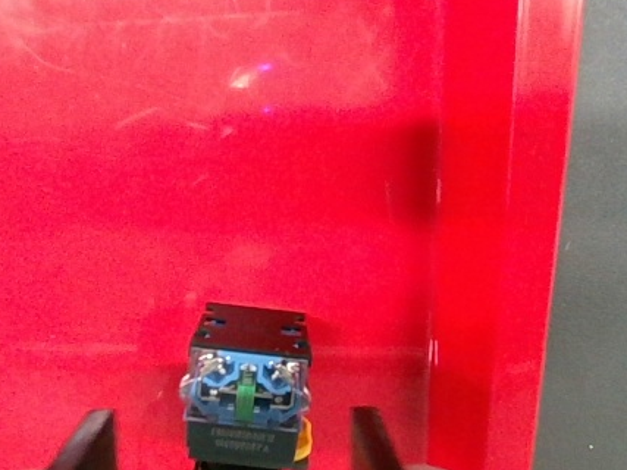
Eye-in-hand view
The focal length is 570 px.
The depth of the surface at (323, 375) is 8 in.
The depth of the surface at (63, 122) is 6 in.
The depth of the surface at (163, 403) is 8 in.
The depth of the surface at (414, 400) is 8 in.
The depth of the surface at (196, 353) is 6 in.
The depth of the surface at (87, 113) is 6 in.
